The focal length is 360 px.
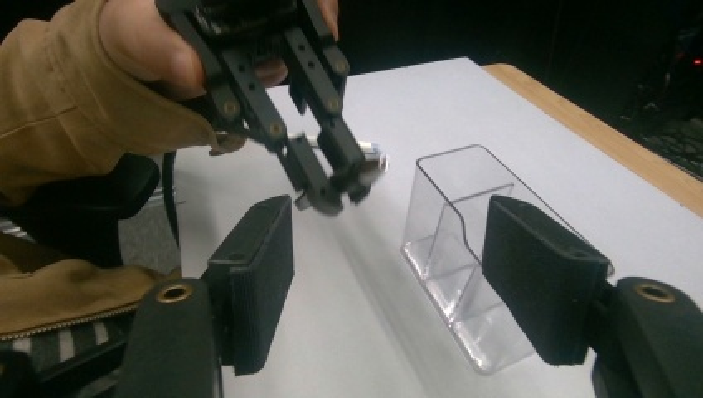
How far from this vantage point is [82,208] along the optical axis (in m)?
0.326

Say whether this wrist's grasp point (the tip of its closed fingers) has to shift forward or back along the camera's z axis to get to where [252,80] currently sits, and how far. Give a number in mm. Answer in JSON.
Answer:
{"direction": "forward", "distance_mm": 57}

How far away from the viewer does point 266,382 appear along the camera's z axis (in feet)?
0.803

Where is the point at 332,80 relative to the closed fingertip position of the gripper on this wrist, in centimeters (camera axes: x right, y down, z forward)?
(-1.9, -6.8, 7.5)

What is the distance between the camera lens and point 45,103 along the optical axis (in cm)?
25.5

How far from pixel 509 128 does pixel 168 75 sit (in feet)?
1.447

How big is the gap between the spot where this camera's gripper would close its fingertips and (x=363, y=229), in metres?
0.236

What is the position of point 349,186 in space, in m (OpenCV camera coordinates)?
(-0.001, -0.006, 0.175)

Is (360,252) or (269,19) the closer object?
(269,19)

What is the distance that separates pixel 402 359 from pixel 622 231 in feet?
0.887

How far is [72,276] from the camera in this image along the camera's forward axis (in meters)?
0.287

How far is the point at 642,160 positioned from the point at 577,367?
360 mm

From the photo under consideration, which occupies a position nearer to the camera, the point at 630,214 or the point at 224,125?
the point at 224,125

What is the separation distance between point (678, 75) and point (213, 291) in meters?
2.352

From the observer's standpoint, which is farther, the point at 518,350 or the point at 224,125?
the point at 518,350

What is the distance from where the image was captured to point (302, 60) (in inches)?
7.07

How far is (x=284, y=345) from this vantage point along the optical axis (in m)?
0.264

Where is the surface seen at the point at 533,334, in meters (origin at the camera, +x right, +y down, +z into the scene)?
(0.040, 0.030, 0.080)

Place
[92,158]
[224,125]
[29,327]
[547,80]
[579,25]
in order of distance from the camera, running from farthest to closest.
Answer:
[547,80] > [579,25] > [92,158] > [29,327] > [224,125]

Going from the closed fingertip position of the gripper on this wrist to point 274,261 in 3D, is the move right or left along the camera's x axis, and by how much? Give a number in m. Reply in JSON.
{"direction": "left", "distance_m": 0.026}

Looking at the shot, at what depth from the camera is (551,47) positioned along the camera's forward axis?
4.727ft

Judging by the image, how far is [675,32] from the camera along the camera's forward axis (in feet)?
4.732

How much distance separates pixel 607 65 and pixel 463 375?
176.8 centimetres

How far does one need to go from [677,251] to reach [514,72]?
424 millimetres

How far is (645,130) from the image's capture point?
5.853 ft

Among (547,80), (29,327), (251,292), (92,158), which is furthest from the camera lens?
(547,80)

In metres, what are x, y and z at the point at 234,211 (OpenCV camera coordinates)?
(-0.116, 0.013, 0.357)
